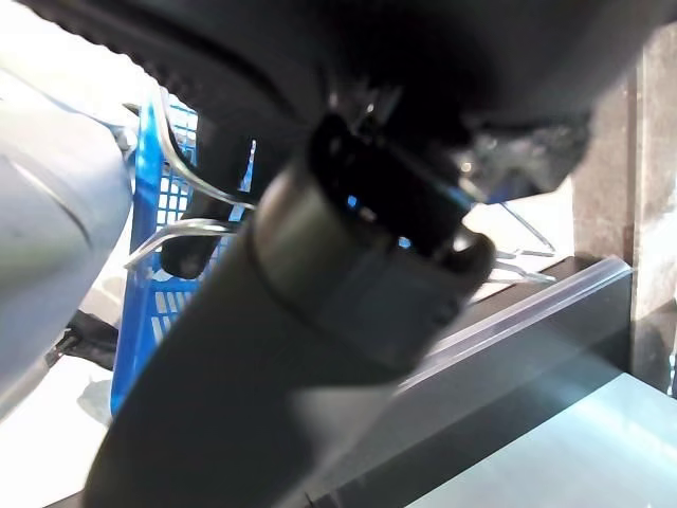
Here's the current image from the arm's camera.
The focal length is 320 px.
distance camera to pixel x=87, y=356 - 20 in.
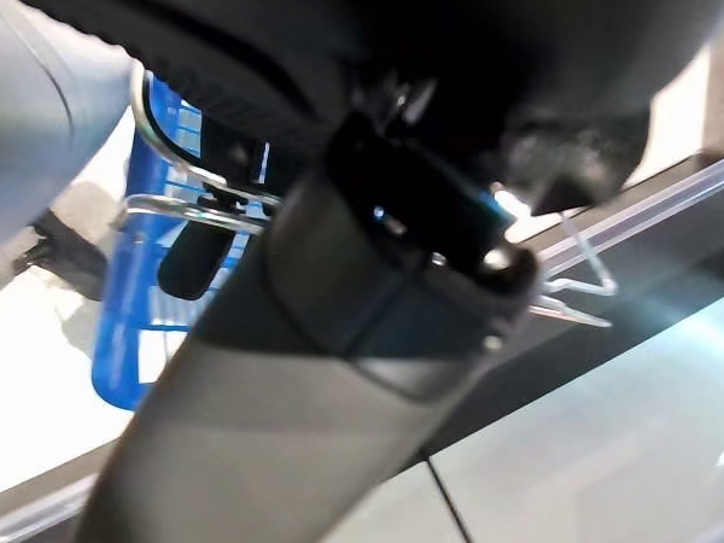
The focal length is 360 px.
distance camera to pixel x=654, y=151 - 30 in.
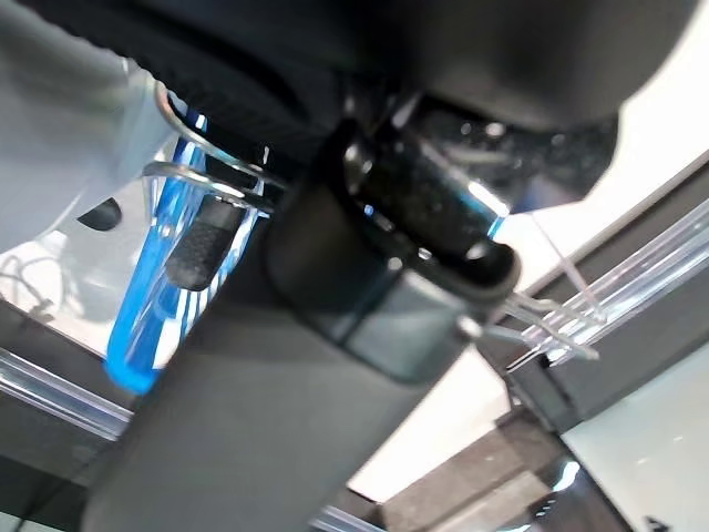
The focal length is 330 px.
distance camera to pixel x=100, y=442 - 21 in.
